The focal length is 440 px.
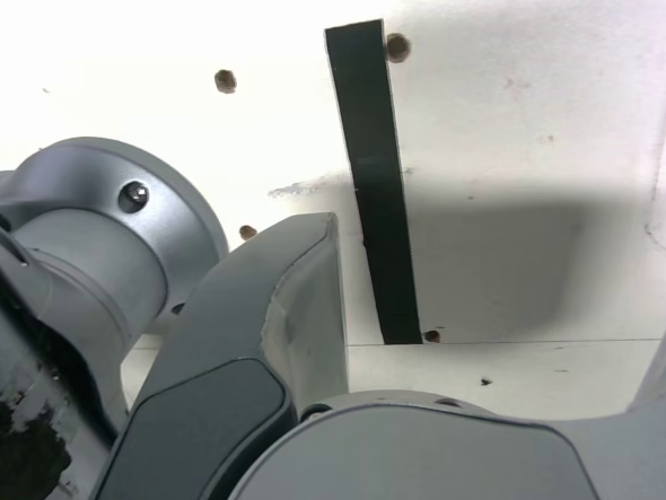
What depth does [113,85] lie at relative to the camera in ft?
0.568

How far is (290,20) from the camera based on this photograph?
5.95 inches

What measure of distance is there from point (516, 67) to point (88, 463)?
197 mm

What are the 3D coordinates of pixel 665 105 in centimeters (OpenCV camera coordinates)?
(11.2, -4.9, 14.8)

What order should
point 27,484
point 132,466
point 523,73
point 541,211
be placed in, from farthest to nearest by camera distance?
point 541,211
point 523,73
point 27,484
point 132,466

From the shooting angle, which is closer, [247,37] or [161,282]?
[247,37]

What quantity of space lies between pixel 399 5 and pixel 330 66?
30mm

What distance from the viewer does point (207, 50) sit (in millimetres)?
160

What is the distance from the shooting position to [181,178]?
0.189m

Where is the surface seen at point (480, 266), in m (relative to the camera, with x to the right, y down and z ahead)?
(0.065, 0.007, 0.194)

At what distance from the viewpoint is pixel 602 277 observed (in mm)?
187

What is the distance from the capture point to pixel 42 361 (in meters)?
0.134

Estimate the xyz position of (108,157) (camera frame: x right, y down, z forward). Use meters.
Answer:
(-0.091, -0.038, 0.179)

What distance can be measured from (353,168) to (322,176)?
0.045 feet

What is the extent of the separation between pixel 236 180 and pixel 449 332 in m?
0.125

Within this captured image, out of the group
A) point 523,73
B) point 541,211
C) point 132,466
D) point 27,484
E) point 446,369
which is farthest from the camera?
point 446,369

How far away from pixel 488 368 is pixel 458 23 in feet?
0.539

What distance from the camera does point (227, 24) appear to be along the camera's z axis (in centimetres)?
15.5

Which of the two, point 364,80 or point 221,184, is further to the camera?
point 221,184

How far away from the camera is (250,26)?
0.154 m

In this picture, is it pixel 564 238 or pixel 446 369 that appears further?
pixel 446 369

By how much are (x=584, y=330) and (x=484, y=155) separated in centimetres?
10.2

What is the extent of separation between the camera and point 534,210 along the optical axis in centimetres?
17.5
